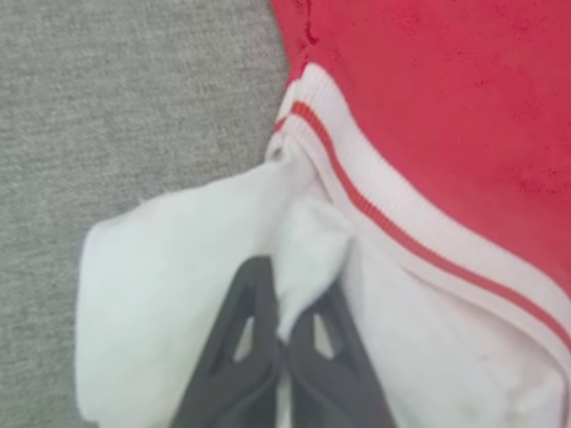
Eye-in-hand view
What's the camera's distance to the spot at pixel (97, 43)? 15.7 centimeters.
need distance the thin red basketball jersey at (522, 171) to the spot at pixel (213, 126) 7.7 centimeters.
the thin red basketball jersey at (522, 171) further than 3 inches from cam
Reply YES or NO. YES.
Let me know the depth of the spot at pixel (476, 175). 15.9 centimeters.
